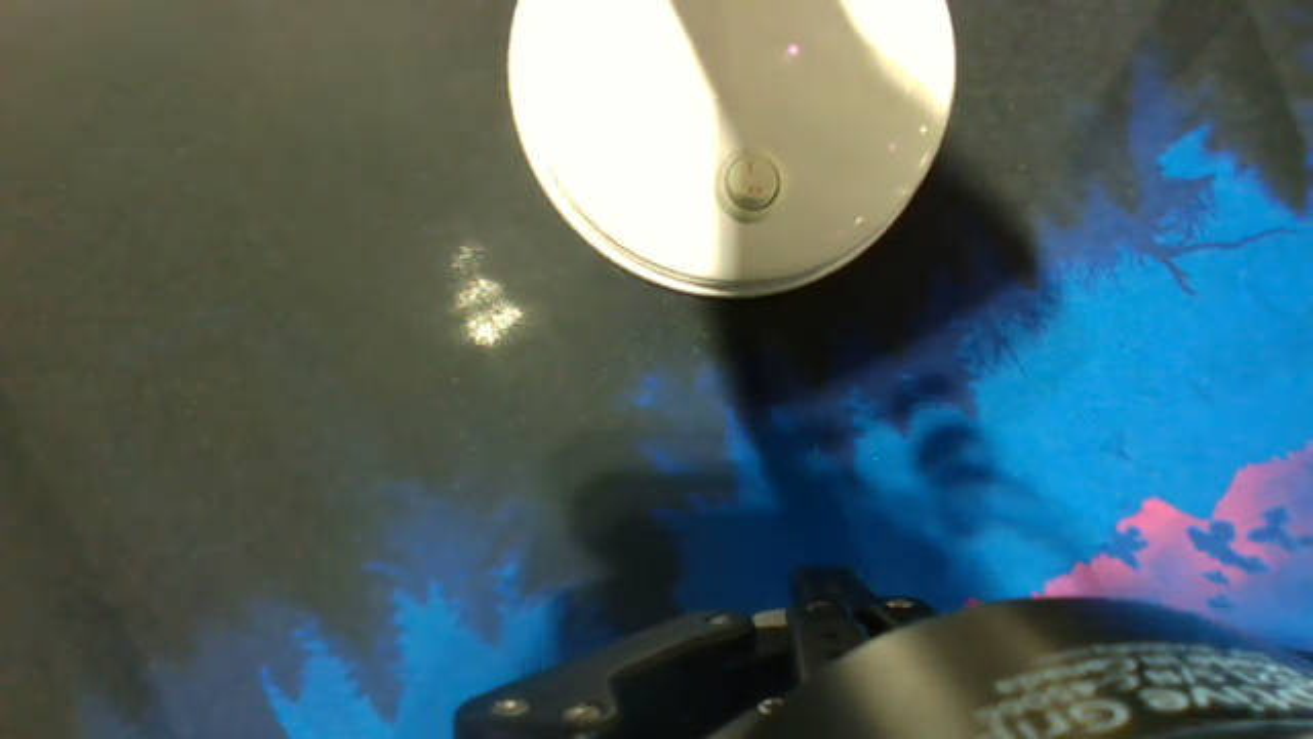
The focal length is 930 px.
3.8 centimeters of clearance, enough for the small round button at x=749, y=175? Write 1 for yes and 0 for no.
1
